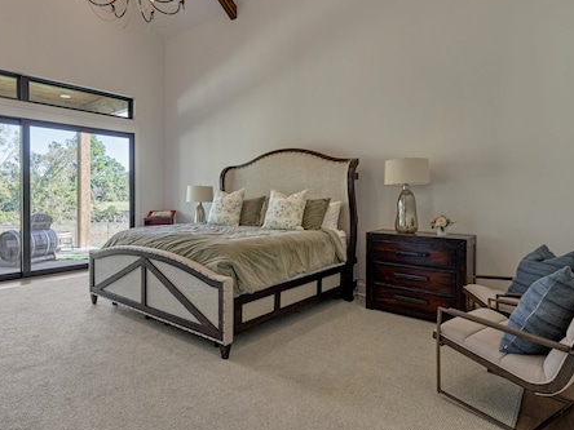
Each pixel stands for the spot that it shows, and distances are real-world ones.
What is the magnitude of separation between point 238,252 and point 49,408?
5.15ft

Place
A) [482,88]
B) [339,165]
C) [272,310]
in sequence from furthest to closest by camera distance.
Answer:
[339,165]
[482,88]
[272,310]

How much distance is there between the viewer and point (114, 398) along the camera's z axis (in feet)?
6.93

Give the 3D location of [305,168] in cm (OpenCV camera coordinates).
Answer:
(21, -61, 485)

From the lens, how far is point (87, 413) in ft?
6.36

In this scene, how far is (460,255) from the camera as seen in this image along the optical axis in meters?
3.56

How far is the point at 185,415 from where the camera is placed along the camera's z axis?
6.57 feet

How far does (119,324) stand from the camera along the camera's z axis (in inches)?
129

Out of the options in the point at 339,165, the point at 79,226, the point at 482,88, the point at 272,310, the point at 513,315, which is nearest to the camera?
the point at 513,315

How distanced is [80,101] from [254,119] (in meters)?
2.80

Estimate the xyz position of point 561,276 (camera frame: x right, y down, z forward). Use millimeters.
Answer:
(1308, 292, 2010)

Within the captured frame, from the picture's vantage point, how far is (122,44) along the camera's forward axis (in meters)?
5.88

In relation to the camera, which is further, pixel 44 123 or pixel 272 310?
pixel 44 123

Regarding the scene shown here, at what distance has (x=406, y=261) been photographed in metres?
3.83

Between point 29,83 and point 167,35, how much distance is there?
8.77 feet

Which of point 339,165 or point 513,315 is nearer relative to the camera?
point 513,315

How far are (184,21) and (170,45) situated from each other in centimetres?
61

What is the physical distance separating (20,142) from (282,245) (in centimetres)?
418

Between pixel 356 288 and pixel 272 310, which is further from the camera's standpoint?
pixel 356 288

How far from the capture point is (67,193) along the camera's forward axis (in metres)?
5.35

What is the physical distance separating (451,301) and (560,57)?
93.0 inches

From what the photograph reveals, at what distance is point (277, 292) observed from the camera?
131 inches

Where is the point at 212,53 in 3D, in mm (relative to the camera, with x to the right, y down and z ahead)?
(-1258, -2699, 5936)
